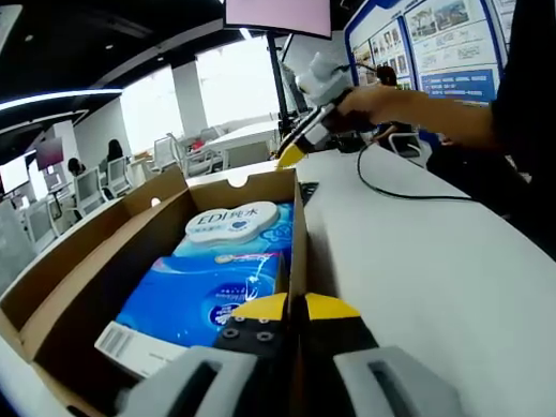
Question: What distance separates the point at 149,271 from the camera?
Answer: 18.4 cm

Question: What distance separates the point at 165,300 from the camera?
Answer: 14.5 cm

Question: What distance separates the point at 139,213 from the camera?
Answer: 32.7 cm

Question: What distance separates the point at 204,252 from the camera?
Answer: 20.4 cm

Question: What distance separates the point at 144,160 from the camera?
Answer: 401.3 cm

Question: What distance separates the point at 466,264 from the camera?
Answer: 17.1 cm

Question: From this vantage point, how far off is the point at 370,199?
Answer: 35.7 cm

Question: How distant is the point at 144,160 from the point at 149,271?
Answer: 477.1 cm

